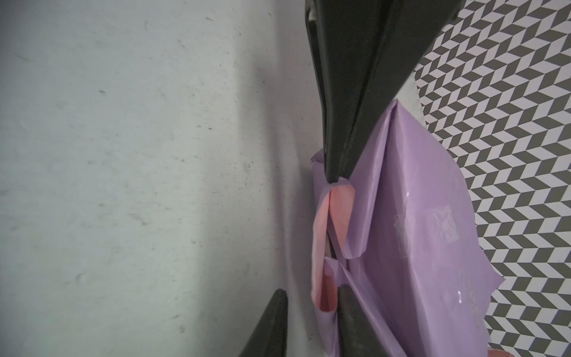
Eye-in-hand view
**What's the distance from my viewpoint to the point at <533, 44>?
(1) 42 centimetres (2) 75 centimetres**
(1)

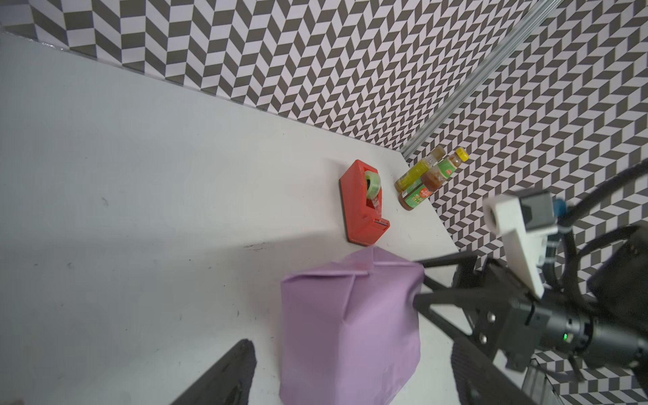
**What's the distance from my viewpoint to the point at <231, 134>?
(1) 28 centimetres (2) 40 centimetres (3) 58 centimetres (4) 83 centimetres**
(2)

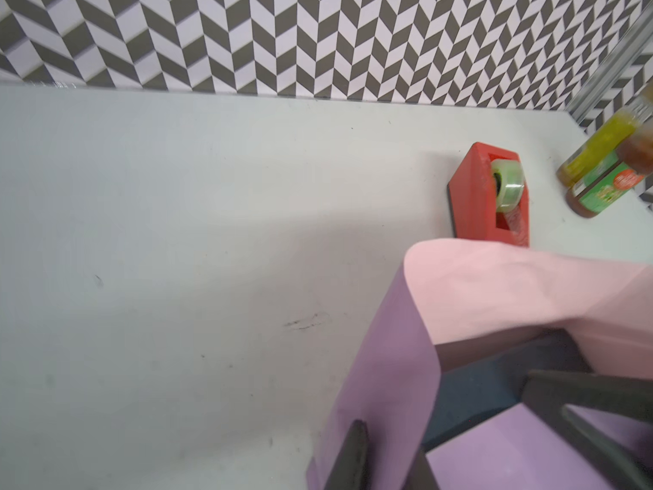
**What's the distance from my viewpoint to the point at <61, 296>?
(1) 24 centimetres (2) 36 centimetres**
(1)

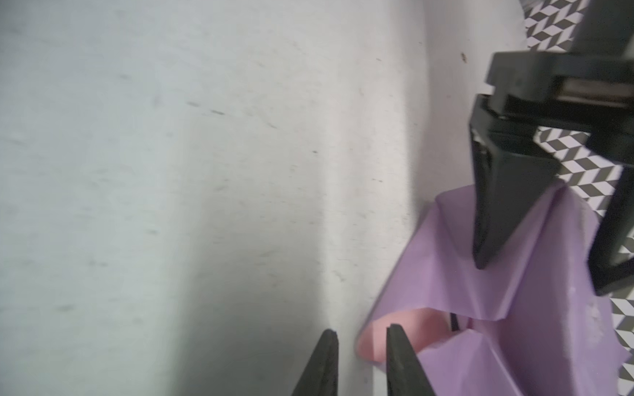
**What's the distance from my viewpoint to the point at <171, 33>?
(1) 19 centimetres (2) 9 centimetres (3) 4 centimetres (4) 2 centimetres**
(2)

